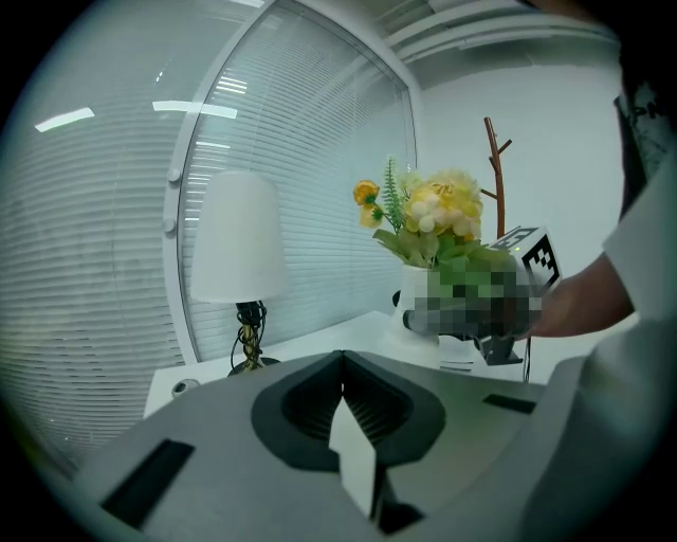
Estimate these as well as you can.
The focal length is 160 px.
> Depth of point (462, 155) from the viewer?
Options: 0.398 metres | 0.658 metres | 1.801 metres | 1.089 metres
0.658 metres
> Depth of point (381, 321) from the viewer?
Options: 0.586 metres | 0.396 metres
0.586 metres
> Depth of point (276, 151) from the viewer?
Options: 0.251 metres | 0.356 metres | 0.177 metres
0.356 metres
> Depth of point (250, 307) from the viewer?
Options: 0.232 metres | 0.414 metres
0.232 metres
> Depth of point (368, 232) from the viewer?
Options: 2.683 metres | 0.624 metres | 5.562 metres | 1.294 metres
0.624 metres
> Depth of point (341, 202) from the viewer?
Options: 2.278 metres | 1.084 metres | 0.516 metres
0.516 metres
